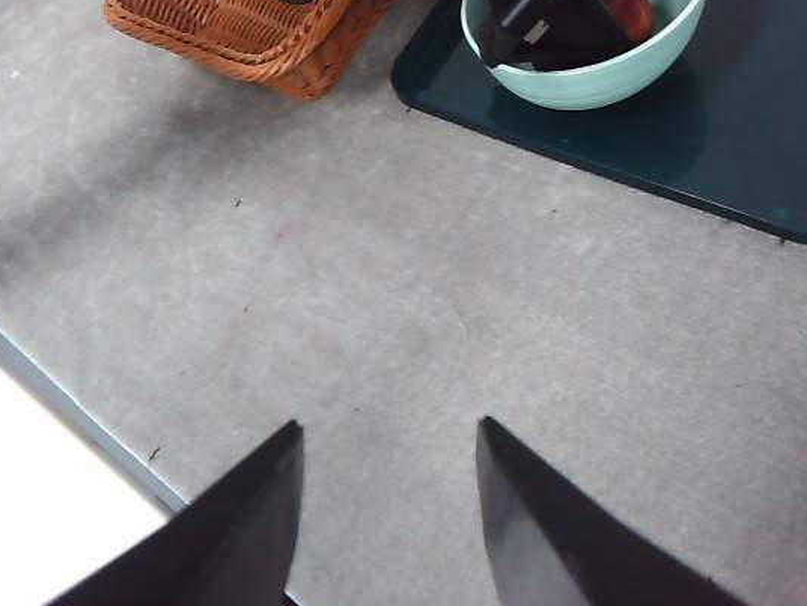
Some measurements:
[request] Name the horizontal side of the gripper, as seen in the picture, where the tray at (741, 136) is.
[reply] Right.
[request] robot gripper, avoid the tray at (741, 136): which vertical image direction?
[reply] Down.
